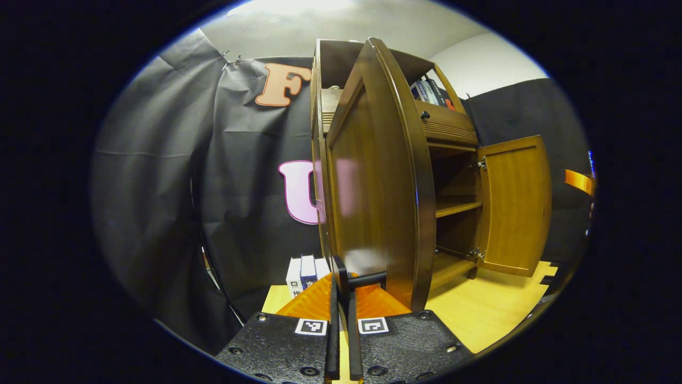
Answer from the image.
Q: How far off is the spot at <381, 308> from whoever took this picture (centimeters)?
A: 7.6 centimeters
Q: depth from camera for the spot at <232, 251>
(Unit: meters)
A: 0.441 meters
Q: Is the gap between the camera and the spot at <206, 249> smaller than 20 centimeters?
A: No
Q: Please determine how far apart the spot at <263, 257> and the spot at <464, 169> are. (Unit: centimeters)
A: 84.5 centimeters
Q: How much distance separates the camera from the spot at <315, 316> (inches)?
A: 2.7 inches
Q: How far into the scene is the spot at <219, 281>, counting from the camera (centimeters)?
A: 38.1 centimeters
